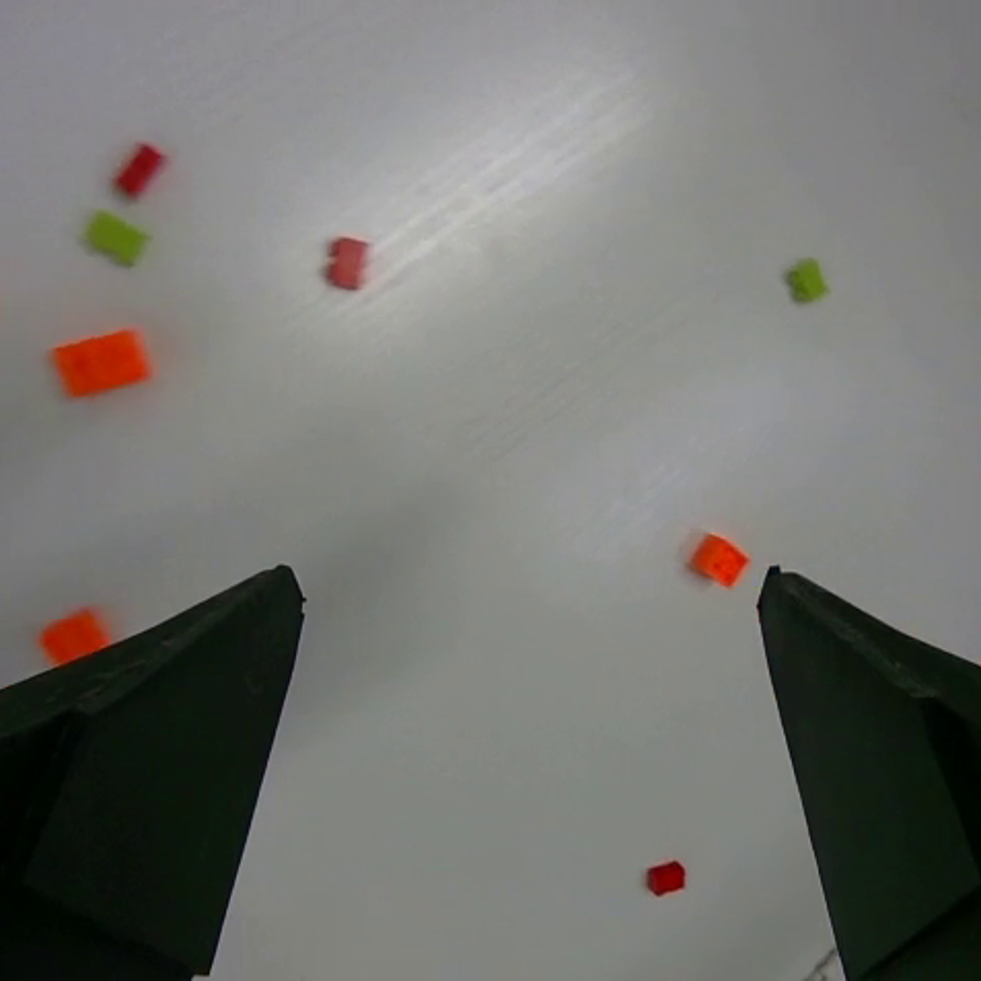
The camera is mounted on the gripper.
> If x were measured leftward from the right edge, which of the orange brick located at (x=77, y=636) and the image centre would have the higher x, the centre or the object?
The object.
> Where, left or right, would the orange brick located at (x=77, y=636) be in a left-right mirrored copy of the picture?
Right.
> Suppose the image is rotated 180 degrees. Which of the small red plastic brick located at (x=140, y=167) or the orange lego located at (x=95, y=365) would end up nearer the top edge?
The orange lego.
